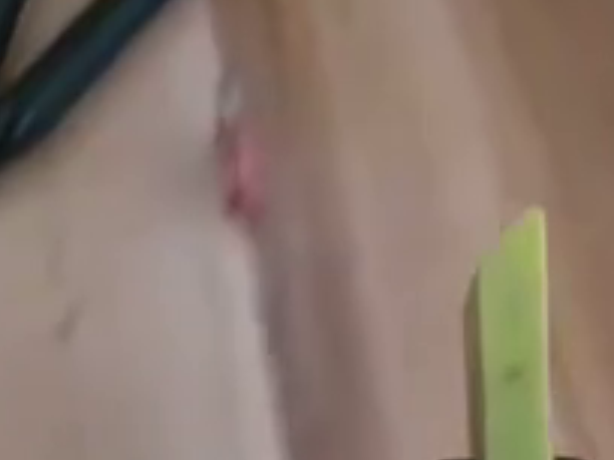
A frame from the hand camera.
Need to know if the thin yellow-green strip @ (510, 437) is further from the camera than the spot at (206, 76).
nope
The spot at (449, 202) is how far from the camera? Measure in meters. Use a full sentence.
The z-distance from the camera to the spot at (449, 202) is 0.17 m.
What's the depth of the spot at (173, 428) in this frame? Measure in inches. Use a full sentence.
From where the picture was taken, the spot at (173, 428) is about 6 in away.
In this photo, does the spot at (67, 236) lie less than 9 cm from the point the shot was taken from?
nope
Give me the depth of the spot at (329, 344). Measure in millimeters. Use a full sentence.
Seen from the camera, the spot at (329, 344) lies at a depth of 158 mm.
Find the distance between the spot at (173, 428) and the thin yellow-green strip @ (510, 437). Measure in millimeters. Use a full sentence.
The vector from the spot at (173, 428) to the thin yellow-green strip @ (510, 437) has a length of 73 mm.
